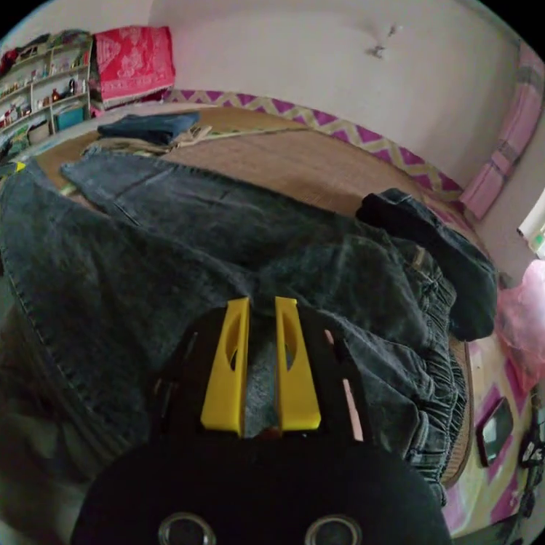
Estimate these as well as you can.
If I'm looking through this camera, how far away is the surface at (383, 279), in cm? 29.8 cm
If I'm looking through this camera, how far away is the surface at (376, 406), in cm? 16.7 cm
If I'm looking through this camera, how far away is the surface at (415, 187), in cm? 112.2 cm
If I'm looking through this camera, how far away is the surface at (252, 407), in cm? 15.5 cm
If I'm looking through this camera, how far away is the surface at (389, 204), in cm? 39.4 cm
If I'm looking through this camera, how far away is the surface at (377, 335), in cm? 24.4 cm
